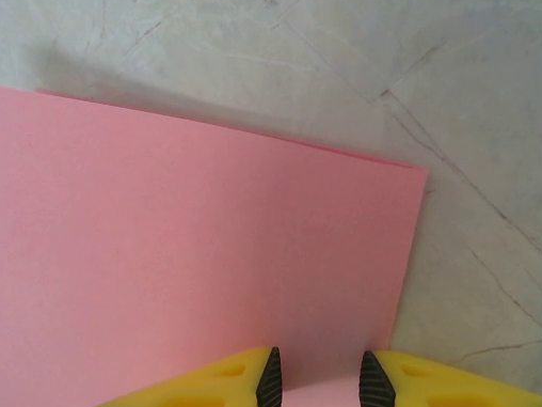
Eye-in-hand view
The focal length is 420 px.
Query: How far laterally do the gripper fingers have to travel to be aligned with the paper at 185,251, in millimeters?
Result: Probably 32 mm left.
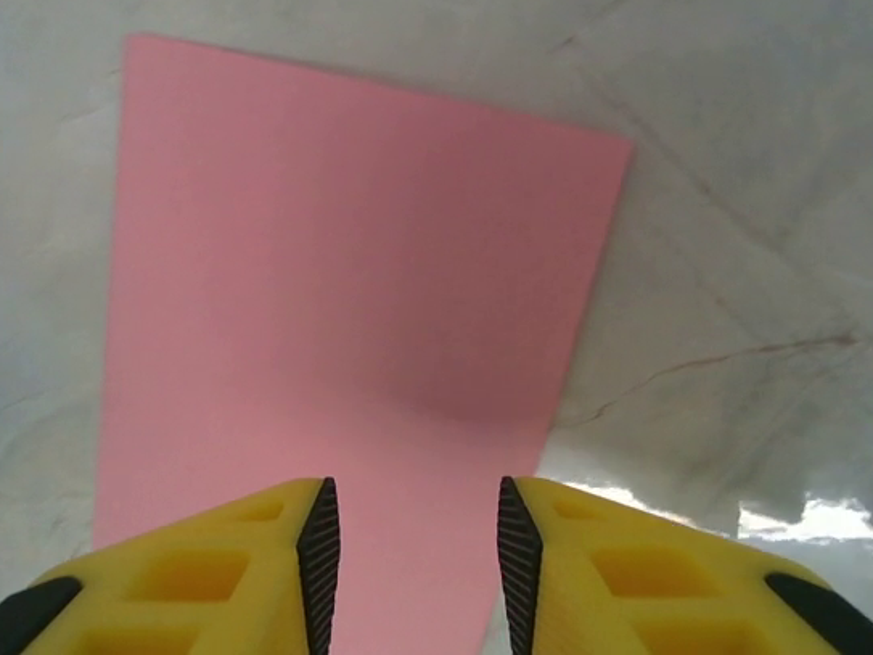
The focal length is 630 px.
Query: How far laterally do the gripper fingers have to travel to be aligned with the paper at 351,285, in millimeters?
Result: Probably 12 mm left.
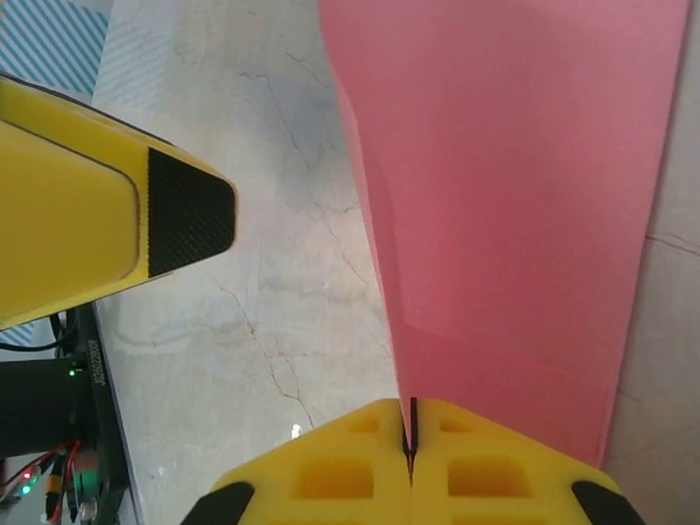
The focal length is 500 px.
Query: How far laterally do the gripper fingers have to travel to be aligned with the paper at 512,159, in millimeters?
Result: Probably 22 mm right.
